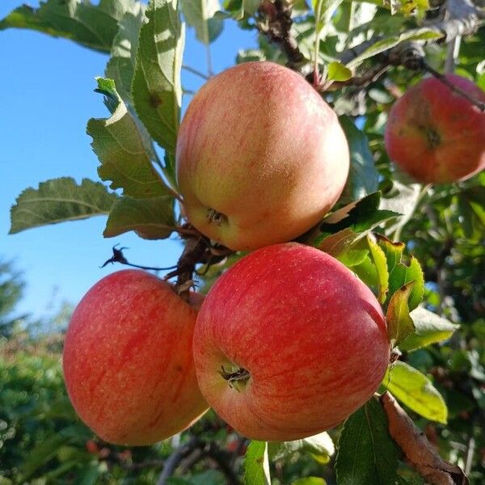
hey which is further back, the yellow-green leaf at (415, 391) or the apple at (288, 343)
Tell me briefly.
The yellow-green leaf sits farther back.

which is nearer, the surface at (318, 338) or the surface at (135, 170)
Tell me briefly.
The surface at (318, 338) is closer to the camera.

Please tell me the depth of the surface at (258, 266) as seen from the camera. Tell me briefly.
31.5 cm from the camera.

